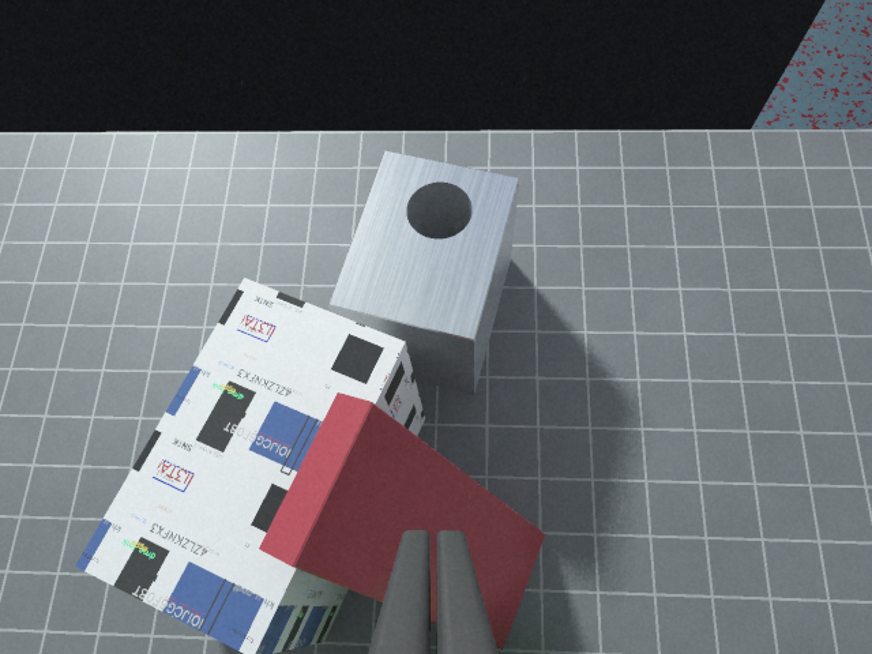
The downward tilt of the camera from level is 68 degrees.
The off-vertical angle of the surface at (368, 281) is 90 degrees.
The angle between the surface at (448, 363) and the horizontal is 90 degrees.
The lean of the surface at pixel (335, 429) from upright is 61 degrees.
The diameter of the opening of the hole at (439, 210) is 2.7 centimeters.
